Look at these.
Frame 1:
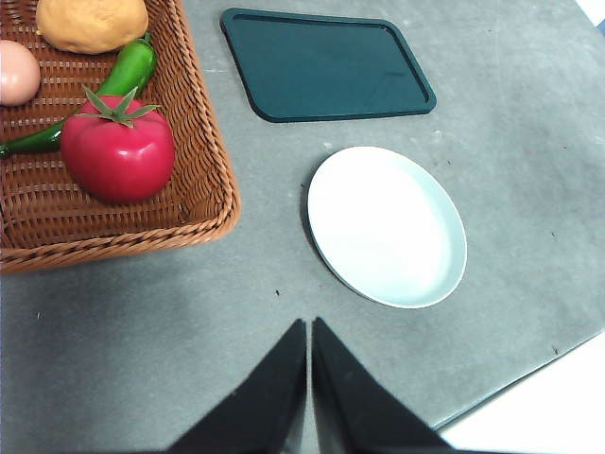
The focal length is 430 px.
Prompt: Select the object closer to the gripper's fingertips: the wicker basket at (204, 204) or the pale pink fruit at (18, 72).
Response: wicker basket

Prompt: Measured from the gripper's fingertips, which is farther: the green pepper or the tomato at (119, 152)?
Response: green pepper

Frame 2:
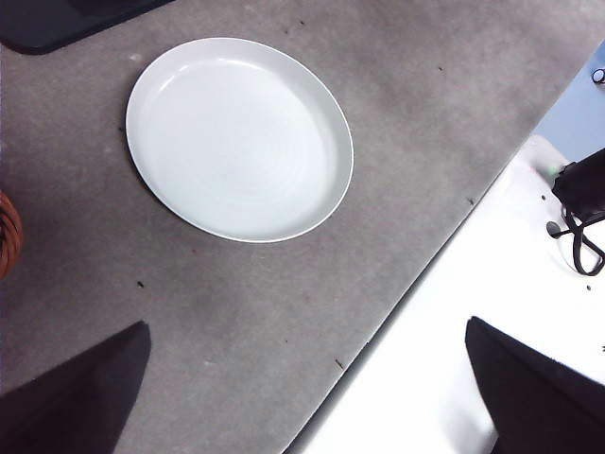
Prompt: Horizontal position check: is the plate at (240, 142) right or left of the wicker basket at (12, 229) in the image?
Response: right

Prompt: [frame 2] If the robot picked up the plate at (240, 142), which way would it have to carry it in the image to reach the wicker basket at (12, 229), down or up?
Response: down

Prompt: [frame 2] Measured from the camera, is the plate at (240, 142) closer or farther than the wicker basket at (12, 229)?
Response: farther

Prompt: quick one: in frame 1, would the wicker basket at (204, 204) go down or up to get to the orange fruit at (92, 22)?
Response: up

